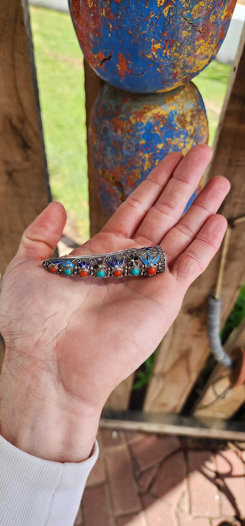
Q: The brooch curved body at 110,264 length? I need it in metres.
A: 0.073 m
Q: how wide the brooch curved body at 110,264 is? I need it in metres.
A: 0.015 m
